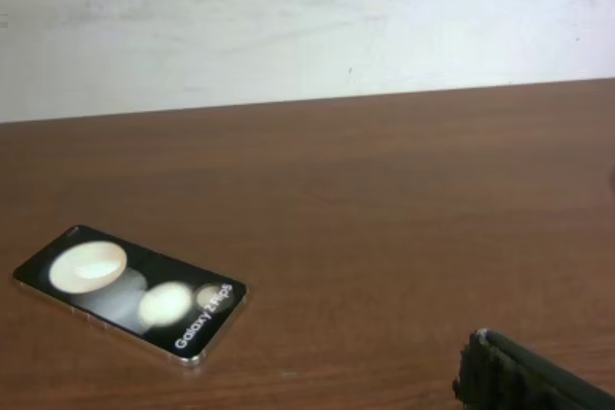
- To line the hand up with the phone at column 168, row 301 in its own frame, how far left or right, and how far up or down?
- 4.4 centimeters to the left, then 15.4 centimeters down.
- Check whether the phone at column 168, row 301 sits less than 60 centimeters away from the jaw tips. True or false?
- True.
